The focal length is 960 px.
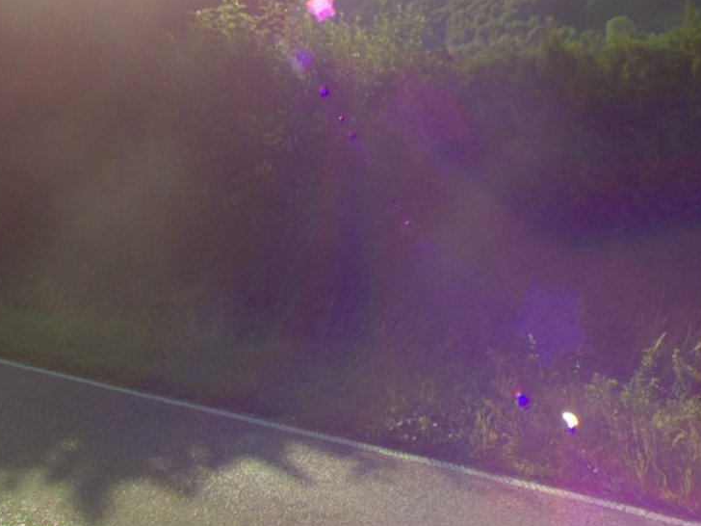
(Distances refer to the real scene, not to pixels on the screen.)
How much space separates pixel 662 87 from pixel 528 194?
184 centimetres

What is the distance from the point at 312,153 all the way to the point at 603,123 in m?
3.86

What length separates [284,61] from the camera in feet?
40.2

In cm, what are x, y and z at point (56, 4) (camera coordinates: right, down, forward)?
(-502, -430, 1621)

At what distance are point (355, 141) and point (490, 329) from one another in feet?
9.19

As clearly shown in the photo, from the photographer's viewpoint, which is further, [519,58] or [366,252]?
[366,252]

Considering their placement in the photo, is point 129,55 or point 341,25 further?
point 129,55

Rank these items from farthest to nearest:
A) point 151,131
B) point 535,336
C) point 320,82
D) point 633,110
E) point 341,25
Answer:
point 151,131
point 341,25
point 320,82
point 535,336
point 633,110

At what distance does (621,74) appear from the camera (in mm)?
9745

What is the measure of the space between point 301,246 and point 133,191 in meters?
4.00

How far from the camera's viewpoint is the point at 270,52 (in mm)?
12679

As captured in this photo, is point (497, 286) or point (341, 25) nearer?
point (497, 286)

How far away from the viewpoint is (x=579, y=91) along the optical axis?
9836 millimetres

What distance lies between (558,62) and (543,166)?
1.20 meters

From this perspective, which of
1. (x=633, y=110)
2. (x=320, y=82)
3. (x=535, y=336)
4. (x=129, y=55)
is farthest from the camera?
(x=129, y=55)

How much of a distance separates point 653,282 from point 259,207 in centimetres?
540

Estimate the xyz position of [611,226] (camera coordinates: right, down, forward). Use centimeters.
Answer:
(274, -37, 999)

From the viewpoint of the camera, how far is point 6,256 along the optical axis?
65.5 feet

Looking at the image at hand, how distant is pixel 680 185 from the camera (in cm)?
908

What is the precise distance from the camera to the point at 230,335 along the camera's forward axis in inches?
457

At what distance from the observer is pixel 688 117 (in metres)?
9.05

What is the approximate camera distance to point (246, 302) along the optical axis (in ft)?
45.4

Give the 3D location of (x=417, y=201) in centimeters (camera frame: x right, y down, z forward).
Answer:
(81, -72, 1148)
